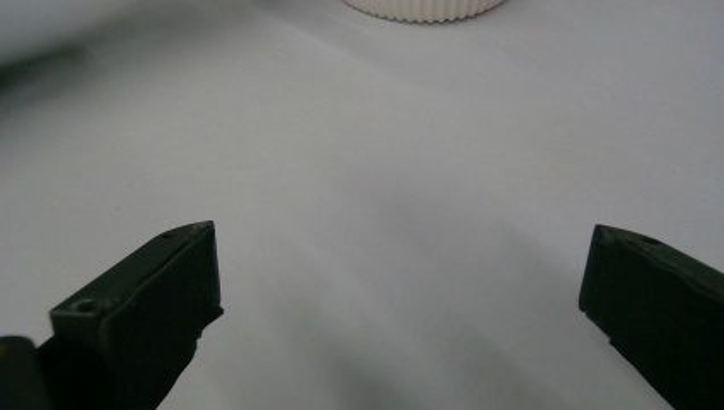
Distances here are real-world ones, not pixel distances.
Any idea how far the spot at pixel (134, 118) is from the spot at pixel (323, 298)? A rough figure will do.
About 7 inches.
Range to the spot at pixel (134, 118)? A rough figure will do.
About 9 inches.
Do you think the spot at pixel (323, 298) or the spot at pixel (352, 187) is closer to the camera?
The spot at pixel (323, 298).
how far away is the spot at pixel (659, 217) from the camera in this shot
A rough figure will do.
About 6 inches.
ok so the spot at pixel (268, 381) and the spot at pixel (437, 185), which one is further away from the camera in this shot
The spot at pixel (437, 185).
